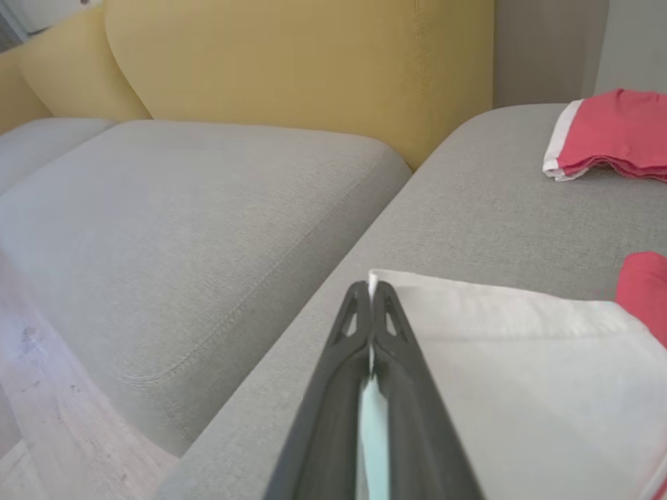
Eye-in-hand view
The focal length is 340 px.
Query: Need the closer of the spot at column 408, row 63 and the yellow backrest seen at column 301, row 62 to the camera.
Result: The spot at column 408, row 63.
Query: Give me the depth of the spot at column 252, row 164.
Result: 60.6 cm.
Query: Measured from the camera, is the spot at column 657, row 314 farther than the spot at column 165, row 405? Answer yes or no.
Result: No.
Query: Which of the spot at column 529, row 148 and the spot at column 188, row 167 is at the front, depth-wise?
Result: The spot at column 529, row 148.
